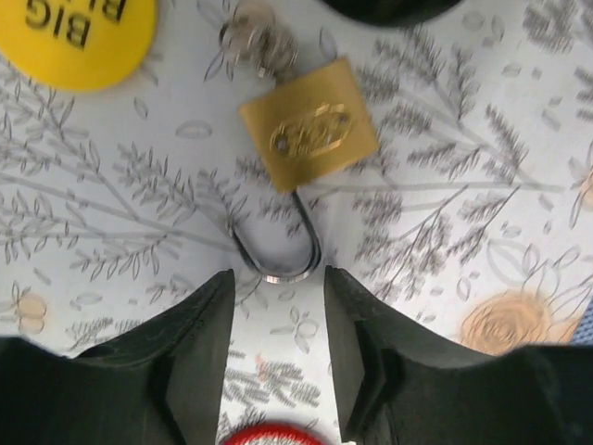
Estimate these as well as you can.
Q: Checking: how far is the spot at <143, 276> from my camera right now, in millimetres? Number only.
A: 147
Q: The spot at <434, 353> vs the spot at <219, 336>: is the first one nearer the camera?
A: yes
Q: Give me the depth of the spot at <27, 310>. Answer in millimetres. Number only.
A: 148
Q: Along the viewing direction, how far away is the spot at <156, 305>, in millimetres? Number only.
A: 152
Q: Tell me which of the spot at <198, 319> and the spot at <510, 24> sits nearer to the lens.
A: spot at <198, 319>
